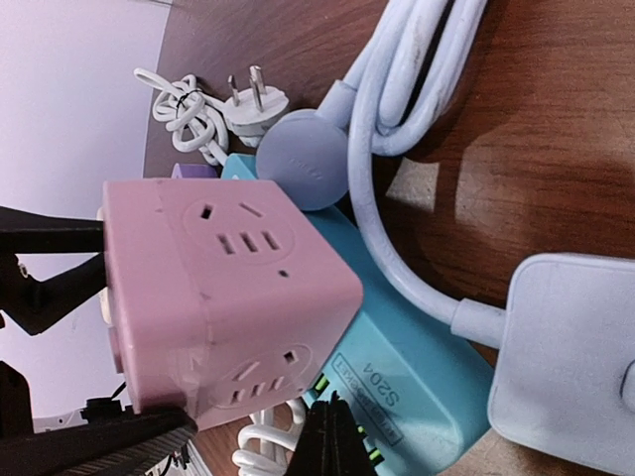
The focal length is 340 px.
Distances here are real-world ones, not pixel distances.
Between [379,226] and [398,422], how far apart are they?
0.056m

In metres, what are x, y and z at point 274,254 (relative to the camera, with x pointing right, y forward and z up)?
(-0.012, 0.083, -0.005)

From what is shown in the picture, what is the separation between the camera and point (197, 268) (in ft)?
0.228

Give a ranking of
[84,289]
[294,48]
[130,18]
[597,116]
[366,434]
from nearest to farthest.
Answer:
1. [597,116]
2. [366,434]
3. [84,289]
4. [294,48]
5. [130,18]

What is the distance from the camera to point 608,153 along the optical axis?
0.063 m

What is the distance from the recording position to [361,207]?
0.325 feet

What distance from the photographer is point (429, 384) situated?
0.075 meters

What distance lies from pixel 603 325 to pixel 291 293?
0.066 m

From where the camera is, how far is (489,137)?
0.298ft

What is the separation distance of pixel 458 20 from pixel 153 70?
25.86 inches

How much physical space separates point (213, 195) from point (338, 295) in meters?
0.046

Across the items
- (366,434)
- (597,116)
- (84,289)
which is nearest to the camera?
(597,116)

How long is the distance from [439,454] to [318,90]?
155mm

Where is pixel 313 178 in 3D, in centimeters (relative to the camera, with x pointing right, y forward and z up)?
(-0.3, 11.7, 2.0)

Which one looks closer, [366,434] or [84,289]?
[366,434]

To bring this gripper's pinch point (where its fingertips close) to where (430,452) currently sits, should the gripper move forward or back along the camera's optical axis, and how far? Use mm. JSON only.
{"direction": "back", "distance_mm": 21}

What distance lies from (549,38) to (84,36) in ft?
2.389

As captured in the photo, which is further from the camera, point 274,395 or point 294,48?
point 294,48

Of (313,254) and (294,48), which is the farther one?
(294,48)

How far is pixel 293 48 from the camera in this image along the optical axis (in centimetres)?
17.1

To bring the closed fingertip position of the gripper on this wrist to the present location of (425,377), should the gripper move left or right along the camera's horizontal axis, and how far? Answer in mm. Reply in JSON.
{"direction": "right", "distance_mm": 24}

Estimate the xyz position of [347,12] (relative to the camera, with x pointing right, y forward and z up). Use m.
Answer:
(0.012, 0.137, 0.107)

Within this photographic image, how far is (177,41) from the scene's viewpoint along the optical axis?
0.404 meters

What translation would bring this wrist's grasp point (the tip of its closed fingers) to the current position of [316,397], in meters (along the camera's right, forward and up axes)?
(-0.004, 0.015, -0.001)

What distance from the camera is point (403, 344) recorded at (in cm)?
8.4

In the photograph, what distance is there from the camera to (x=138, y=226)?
73 millimetres

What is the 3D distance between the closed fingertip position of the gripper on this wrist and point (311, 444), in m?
0.026
